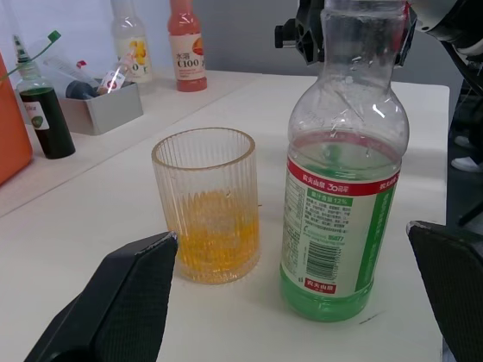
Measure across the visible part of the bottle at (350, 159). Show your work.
Real size ~ 5.6 cm
Endpoints: (288, 156), (401, 163)
Size in pixels = sqrt((401 - 288)**2 + (163 - 156)**2) = 113 px
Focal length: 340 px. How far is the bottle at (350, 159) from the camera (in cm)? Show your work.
Distance from the camera = focal length * real size / size in pixels = 340 * 5.6 / 113 = 16.8 cm
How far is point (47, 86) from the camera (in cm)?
40.5
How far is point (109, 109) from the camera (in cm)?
50.9
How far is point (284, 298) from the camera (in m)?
0.228
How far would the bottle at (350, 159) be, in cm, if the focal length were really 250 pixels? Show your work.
Distance from the camera = focal length * real size / size in pixels = 250 * 5.6 / 113 = 12.4 cm
